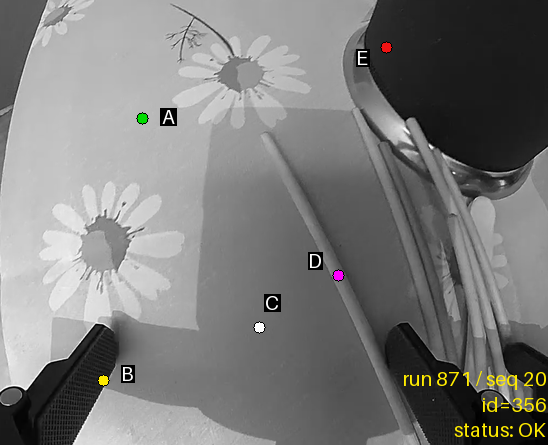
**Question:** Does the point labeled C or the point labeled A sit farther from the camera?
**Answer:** The point labeled A.

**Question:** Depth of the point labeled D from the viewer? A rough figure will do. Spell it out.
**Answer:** Twelve centimetres.

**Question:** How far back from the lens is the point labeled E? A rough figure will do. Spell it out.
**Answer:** Twelve centimetres.

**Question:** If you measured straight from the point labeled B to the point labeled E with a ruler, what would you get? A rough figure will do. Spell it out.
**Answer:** Sixteen centimetres.

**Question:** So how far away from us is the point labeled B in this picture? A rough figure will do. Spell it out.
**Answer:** Nine centimetres.

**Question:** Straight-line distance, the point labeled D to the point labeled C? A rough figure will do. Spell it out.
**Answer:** Three centimetres.

